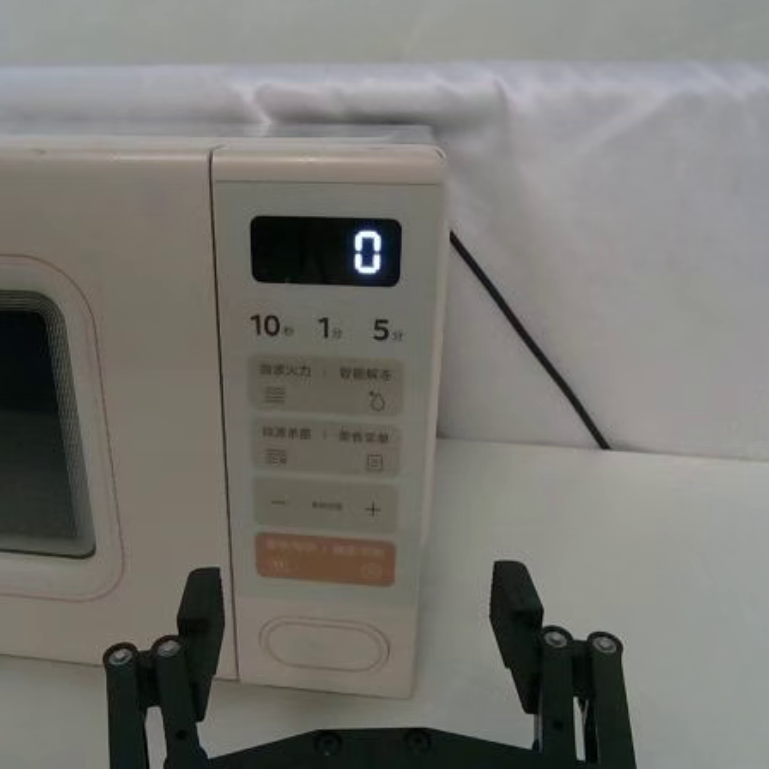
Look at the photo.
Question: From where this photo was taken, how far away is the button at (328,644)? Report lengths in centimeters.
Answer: ~29.2 centimeters

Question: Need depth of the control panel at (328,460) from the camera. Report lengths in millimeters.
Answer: ~259 millimeters

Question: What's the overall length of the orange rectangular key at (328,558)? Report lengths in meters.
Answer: ~0.057 meters

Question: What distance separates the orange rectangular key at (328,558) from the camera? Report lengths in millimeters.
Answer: ~276 millimeters

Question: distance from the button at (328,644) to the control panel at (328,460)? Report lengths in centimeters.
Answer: ~9.1 centimeters

